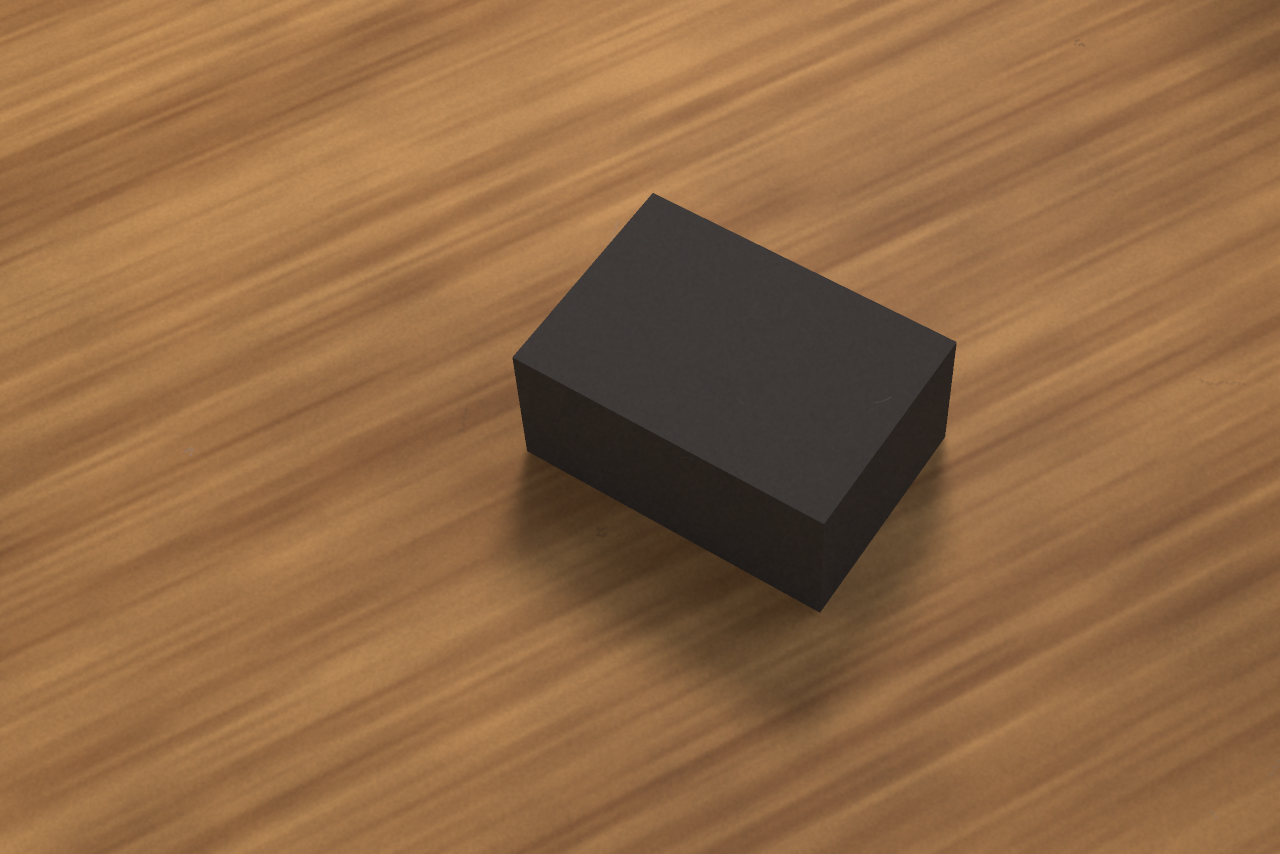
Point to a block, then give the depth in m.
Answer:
(735,398), 0.386 m

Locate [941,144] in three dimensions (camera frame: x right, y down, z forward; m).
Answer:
(0.061, -0.057, 0.456)

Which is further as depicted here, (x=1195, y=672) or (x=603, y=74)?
(x=603, y=74)

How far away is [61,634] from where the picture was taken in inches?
15.76

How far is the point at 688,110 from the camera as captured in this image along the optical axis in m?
0.464

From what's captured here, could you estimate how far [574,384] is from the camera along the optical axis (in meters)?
0.389

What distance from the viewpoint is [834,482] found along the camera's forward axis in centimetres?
37.6

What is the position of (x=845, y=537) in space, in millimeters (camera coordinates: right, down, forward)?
(36, 19, 387)

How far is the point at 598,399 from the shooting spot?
1.271ft

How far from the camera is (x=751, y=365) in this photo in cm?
39.0

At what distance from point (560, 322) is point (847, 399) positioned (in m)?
0.053

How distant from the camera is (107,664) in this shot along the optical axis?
0.396m

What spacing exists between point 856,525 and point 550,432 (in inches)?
2.31

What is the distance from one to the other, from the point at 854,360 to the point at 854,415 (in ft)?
0.038

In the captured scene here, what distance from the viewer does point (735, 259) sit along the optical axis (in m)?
0.403

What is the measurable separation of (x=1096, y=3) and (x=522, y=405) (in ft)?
0.533

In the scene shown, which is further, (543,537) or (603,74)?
(603,74)

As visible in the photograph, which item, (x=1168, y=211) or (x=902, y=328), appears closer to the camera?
(x=902, y=328)
